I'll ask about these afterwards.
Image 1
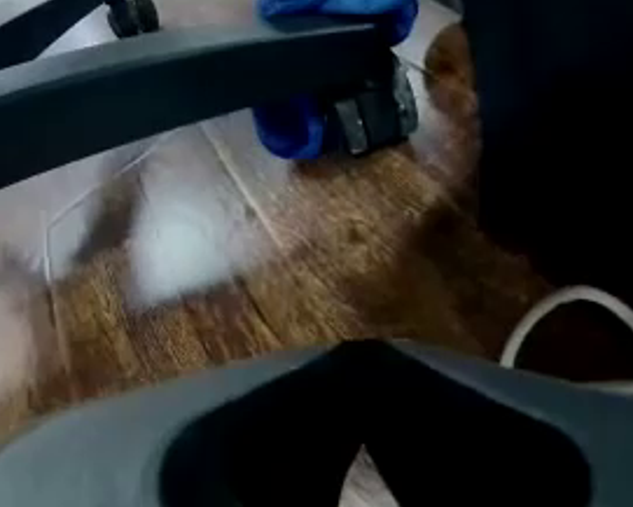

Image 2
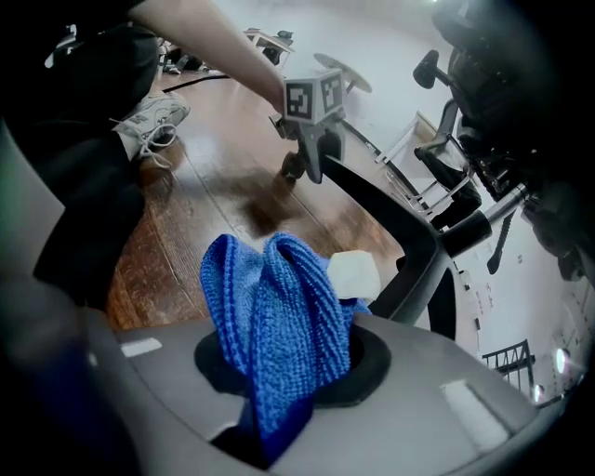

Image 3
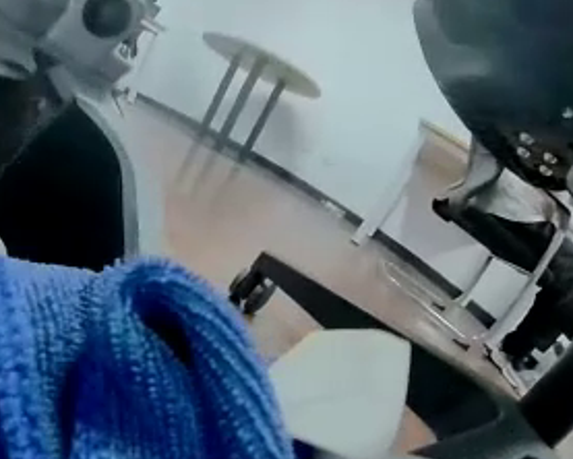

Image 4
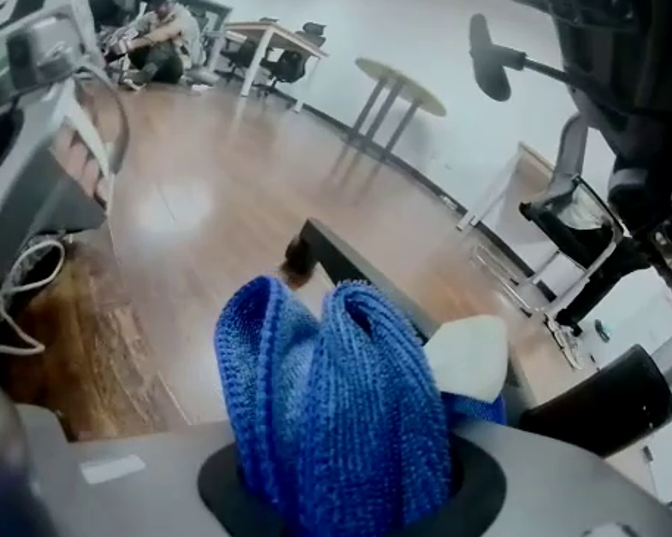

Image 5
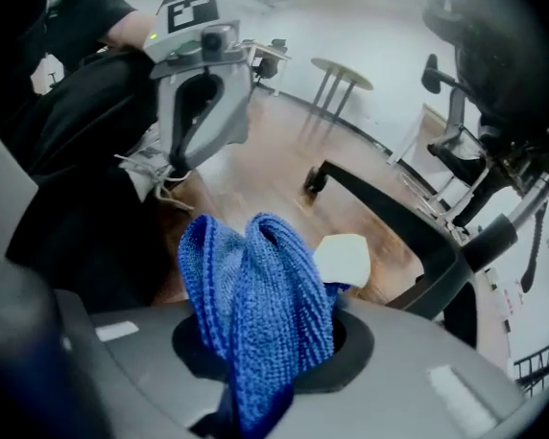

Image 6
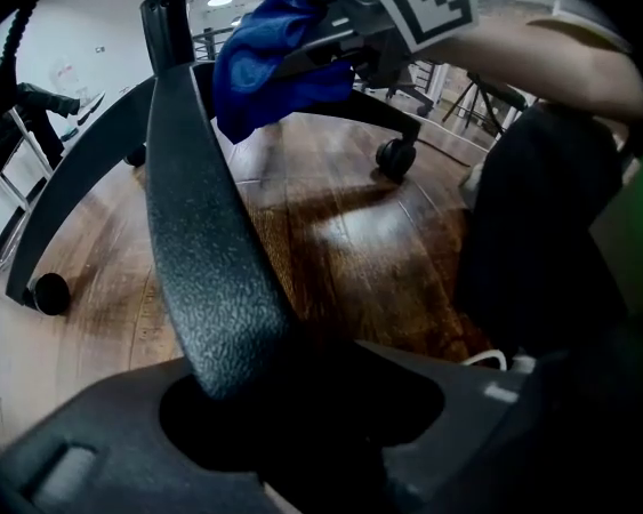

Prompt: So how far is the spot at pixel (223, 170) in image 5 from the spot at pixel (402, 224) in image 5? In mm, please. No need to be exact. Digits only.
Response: 397

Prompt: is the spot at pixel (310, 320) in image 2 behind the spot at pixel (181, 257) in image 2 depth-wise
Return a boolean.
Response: false

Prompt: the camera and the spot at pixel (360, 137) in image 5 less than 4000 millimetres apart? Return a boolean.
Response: true

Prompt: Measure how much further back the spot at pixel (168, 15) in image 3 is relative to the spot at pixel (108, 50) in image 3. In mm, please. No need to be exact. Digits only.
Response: 2626

